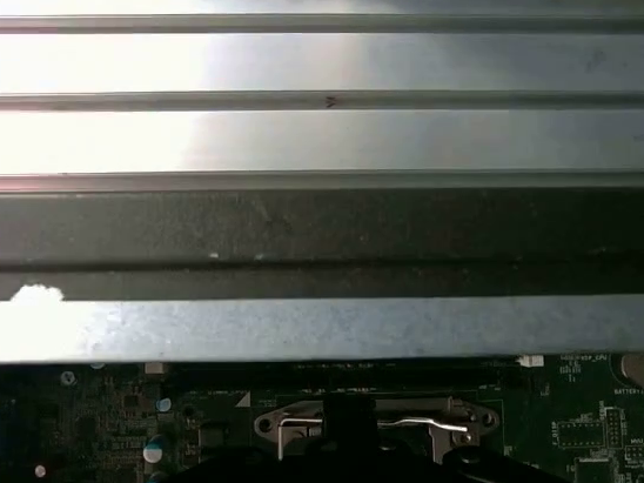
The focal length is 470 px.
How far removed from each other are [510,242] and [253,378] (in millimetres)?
164

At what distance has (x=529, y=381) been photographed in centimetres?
20.0

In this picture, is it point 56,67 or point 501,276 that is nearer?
point 501,276

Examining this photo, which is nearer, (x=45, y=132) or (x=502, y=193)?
(x=502, y=193)

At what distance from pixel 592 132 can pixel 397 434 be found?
6.88 inches

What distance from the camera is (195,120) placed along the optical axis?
22.9 cm

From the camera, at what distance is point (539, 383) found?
20.1 cm

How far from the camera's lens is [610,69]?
236mm

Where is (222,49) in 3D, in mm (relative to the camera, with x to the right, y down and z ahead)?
(-50, -96, 232)

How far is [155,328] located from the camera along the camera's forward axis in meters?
0.050

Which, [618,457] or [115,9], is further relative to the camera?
[115,9]

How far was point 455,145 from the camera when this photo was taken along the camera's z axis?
0.755 feet

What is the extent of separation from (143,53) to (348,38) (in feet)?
0.338

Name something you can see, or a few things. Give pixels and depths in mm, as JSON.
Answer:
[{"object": "lever", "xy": [449, 427], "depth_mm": 193}]

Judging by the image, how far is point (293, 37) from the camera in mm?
234

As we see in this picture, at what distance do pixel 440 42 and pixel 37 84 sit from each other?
20.2 cm

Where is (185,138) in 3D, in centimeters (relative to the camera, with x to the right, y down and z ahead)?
(-6.7, -5.1, 22.7)

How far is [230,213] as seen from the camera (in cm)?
5.0
